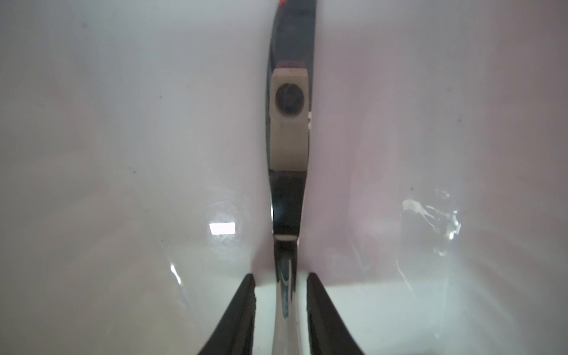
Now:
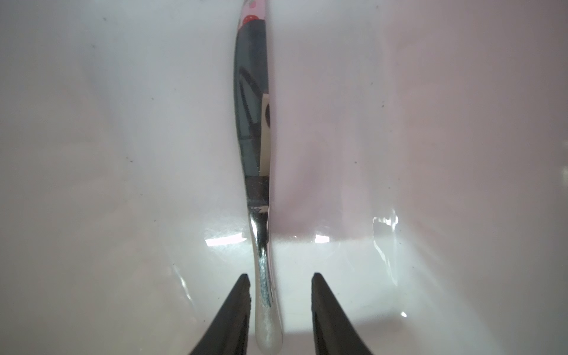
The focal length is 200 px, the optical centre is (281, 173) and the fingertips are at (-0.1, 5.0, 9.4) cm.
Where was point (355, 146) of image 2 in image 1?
[411, 170]
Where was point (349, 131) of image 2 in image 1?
[406, 151]
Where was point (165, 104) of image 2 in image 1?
[174, 106]
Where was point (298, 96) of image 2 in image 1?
[343, 104]
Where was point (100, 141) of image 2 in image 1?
[94, 145]
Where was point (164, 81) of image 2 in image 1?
[174, 77]
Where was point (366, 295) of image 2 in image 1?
[401, 334]
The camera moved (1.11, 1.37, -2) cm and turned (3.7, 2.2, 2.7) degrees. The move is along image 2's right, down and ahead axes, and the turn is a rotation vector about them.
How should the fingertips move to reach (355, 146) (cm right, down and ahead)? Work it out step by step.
Same point in image 1: (411, 170)
Lens distortion: small
Without the rotation = (411, 170) rotated by (-3.7, -2.2, -2.7) degrees = (400, 177)
Shift in x = 400 - 355 = 45 px
Pixels from centre = 400 - 281 = 119 px
Depth = (focal length * move right - pixels from centre * move ahead) / shift = (200 * 1.11 - 119 * (-2)) / 45 = (222 - (-238)) / 45 = 460 / 45 = 10.2 cm
Right of the camera = (x - centre x) * depth / focal length = (355 - 281) * 10.2 / 200 = 3.8 cm
Down from the camera = (y - centre y) * depth / focal length = (146 - 173) * 10.2 / 200 = -1.4 cm
Offset = (right, down, depth) - fingertips = (3.8, -1.4, 10.2) - (-0.1, 5.0, 9.4) = (3.9, -6.4, 0.8) cm
Between the fingers? no
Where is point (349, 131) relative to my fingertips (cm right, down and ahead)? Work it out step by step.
Same point in image 1: (406, 151)
Lens distortion: small
Without the rotation = (406, 151) rotated by (-3.7, -2.2, -2.7) degrees = (394, 159)
Shift in x = 394 - 349 = 45 px
Pixels from centre = 394 - 281 = 113 px
Depth = (focal length * move right - pixels from centre * move ahead) / shift = (200 * 1.11 - 113 * (-2)) / 45 = (222 - (-226)) / 45 = 448 / 45 = 10.0 cm
Right of the camera = (x - centre x) * depth / focal length = (349 - 281) * 10.0 / 200 = 3.4 cm
Down from the camera = (y - centre y) * depth / focal length = (131 - 173) * 10.0 / 200 = -2.1 cm
Offset = (right, down, depth) - fingertips = (3.4, -2.1, 10.0) - (-0.1, 5.0, 9.4) = (3.5, -7.1, 0.6) cm
Between the fingers? no
